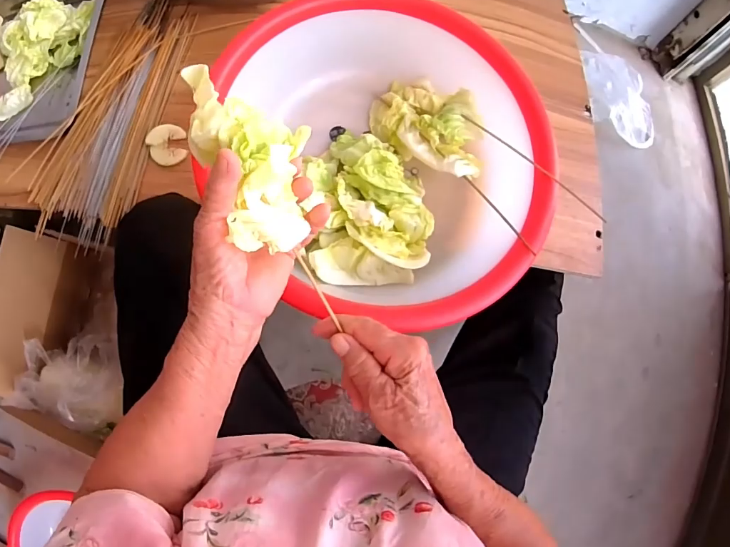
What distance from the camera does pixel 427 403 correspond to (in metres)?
0.291

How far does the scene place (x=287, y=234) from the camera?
0.301 meters

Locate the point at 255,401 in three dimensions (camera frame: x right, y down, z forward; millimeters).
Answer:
(-106, 128, 413)

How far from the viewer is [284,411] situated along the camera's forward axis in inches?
17.08

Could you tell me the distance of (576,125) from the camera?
1.842 feet

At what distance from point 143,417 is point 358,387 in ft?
0.518

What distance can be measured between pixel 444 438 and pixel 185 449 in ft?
0.612

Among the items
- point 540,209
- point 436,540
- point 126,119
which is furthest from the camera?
point 126,119

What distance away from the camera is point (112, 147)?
0.490 metres

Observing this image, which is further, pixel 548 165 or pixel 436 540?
pixel 548 165

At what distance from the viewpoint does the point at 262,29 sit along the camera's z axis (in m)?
0.412

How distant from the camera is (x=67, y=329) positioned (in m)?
0.677

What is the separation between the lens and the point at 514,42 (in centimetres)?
57.7

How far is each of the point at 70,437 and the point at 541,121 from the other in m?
0.778

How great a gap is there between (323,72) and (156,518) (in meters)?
0.506

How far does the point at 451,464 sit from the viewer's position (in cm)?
29.5

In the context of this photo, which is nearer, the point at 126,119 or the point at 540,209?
the point at 540,209

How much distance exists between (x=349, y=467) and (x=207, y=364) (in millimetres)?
148

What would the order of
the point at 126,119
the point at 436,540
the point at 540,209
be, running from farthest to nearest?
the point at 126,119, the point at 540,209, the point at 436,540

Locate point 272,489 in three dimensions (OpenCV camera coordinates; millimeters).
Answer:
(-62, 160, 293)

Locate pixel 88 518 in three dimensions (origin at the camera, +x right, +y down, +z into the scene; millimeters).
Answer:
(-169, 163, 210)

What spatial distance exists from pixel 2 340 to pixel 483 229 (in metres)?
0.769
